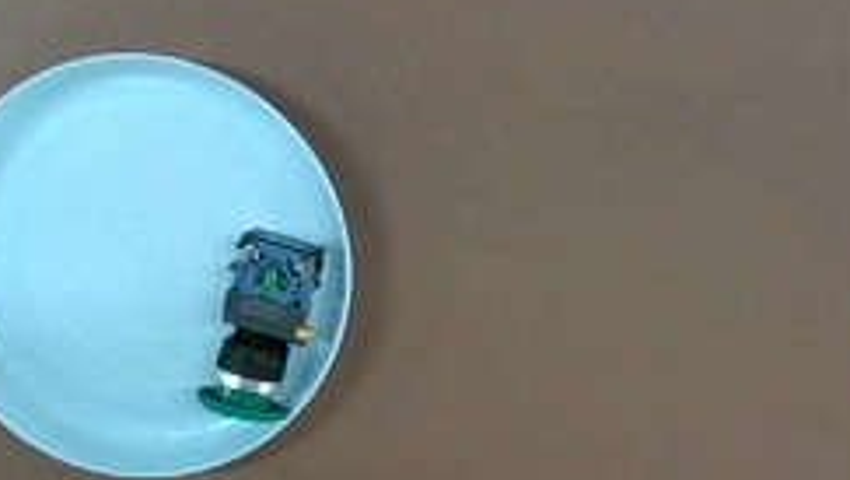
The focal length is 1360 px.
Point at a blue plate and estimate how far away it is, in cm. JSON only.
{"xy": [43, 306], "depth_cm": 60.0}
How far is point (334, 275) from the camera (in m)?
0.592
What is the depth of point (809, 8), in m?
0.584
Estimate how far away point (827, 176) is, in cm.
59.3
